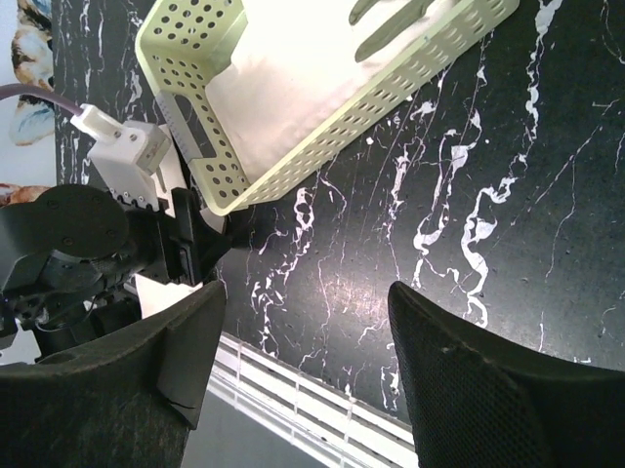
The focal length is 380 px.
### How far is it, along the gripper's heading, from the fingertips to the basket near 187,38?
0.340 m

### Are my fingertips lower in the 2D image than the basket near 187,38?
yes

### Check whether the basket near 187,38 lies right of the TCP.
no

